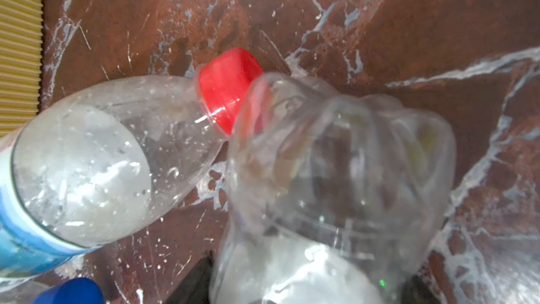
[request] What is the two-direction offset between the gripper axis and the bottle @ <81, 177>? Round it.
[reply] Left 7 cm, then up 2 cm
[request] Is the bottle @ <81, 177> still farther away than 4 cm along the line the tool tip is pointing?
[reply] No
